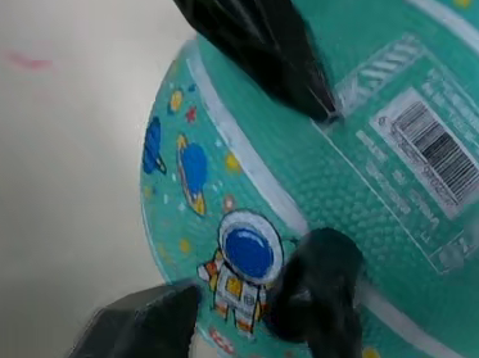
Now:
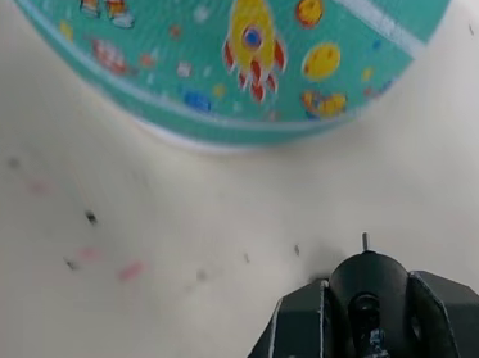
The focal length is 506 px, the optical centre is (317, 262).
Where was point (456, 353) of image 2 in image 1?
on the gripper
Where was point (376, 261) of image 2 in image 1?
on the gripper
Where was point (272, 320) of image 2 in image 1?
on the gripper
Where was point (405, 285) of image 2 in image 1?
on the gripper
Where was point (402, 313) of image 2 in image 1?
on the gripper
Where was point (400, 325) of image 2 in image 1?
on the gripper
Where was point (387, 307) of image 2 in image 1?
on the gripper
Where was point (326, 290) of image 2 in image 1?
on the gripper
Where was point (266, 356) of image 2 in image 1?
on the gripper
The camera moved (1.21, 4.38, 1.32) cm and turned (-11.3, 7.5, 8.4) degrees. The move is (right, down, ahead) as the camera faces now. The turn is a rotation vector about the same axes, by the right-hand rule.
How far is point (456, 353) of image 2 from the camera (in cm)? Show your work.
Match in image 1: it moves with the camera, so can't triangulate
Depth by eye ≈ 7.0 cm
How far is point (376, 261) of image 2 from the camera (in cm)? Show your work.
Match in image 1: it moves with the camera, so can't triangulate
Depth by eye ≈ 10.0 cm
